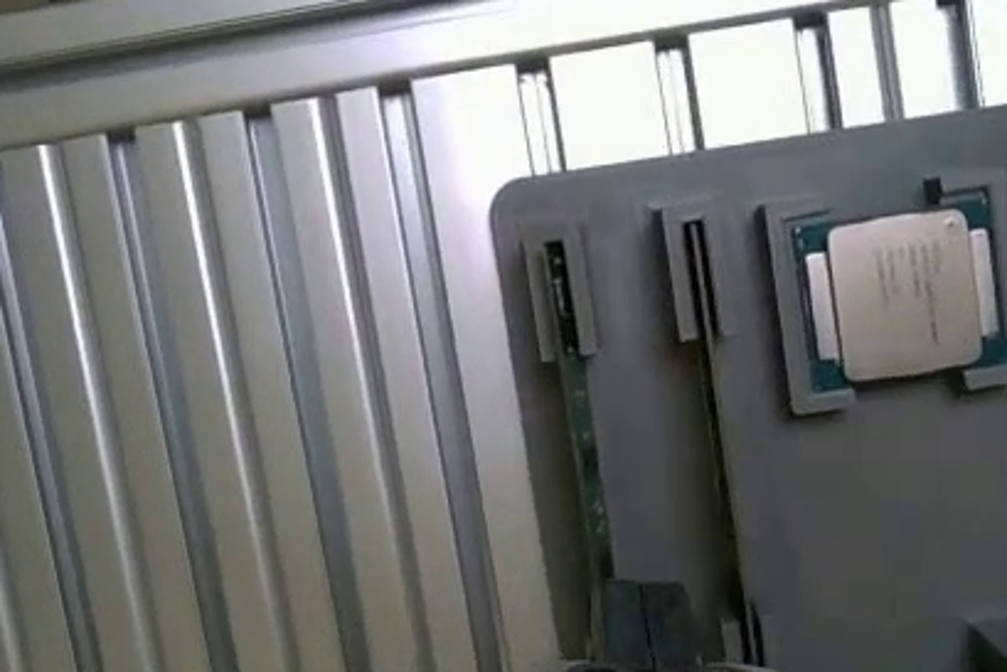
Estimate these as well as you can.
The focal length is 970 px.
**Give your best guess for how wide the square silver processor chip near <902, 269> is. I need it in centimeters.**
~3.7 cm

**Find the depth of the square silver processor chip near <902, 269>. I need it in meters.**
~0.257 m

